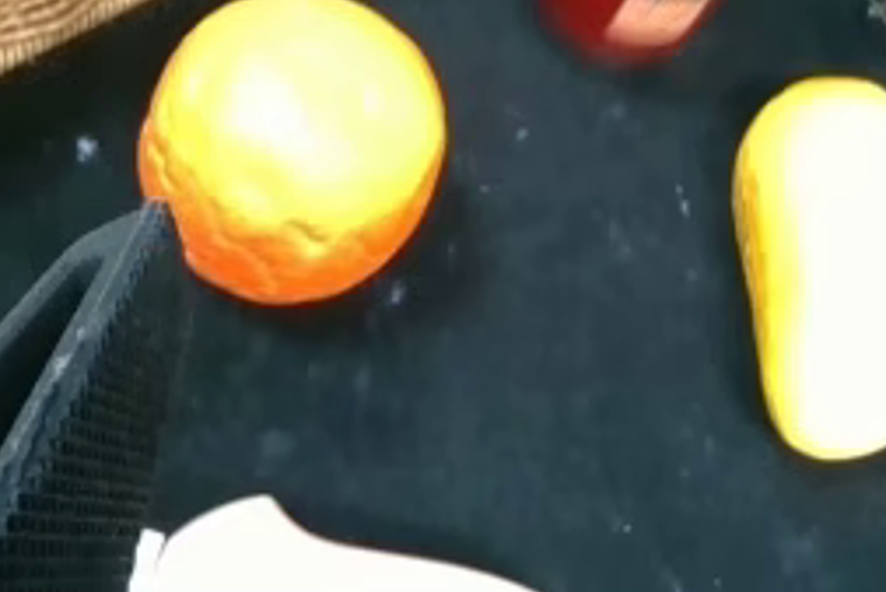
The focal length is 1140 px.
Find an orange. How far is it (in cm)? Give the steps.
Position in the image: (295, 127)
Edge pixels: (156, 102), (431, 194)
Size in the image = sqrt((431 - 156)^2 + (194 - 102)^2) = 290 px
Actual size ≈ 6.6 cm
Distance = focal length * actual size / size in the image = 1140 * 6.6 / 290 = 25.9 cm
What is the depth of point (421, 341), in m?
0.311
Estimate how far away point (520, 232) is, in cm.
33.5
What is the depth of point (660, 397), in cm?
33.0
